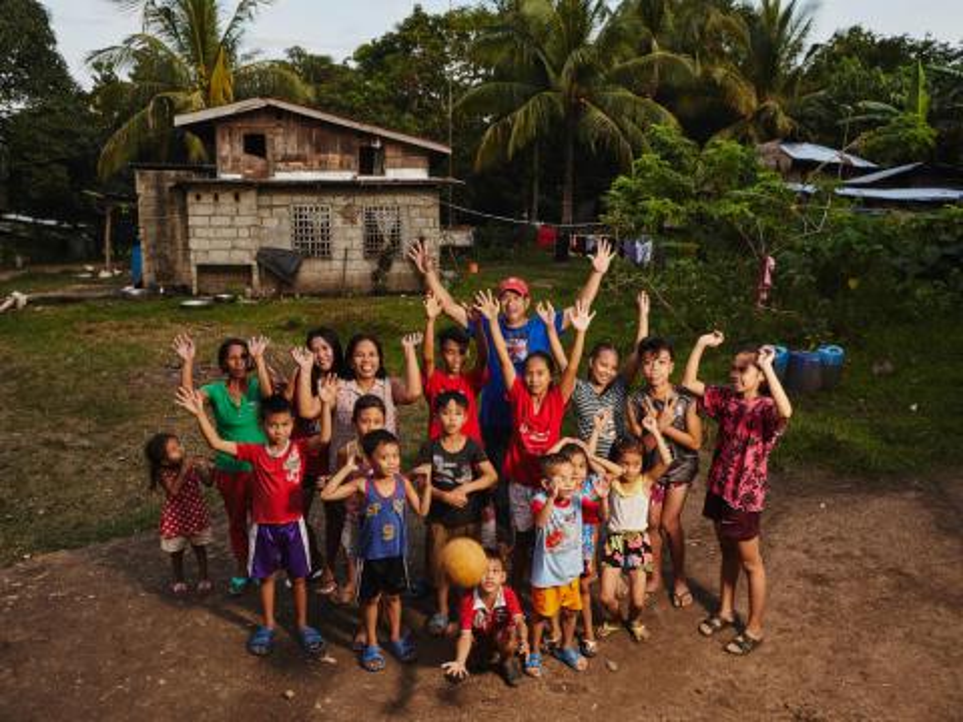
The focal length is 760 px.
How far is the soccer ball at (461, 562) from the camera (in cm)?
392.0
